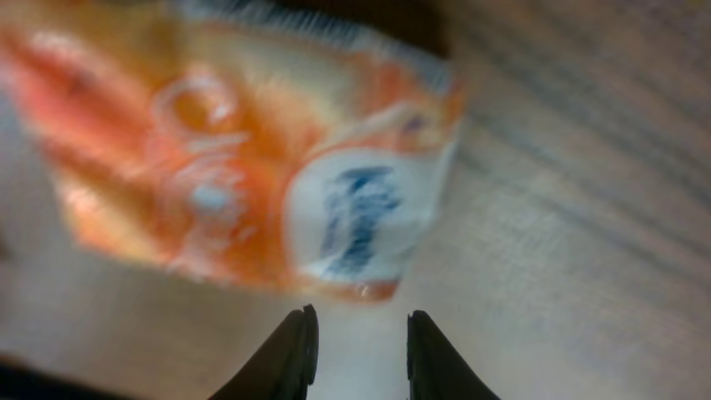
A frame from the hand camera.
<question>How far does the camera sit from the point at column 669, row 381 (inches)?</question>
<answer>5.4 inches.</answer>
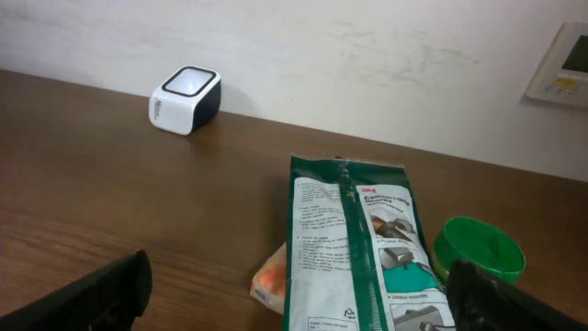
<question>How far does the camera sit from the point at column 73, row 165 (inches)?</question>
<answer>16.0 inches.</answer>
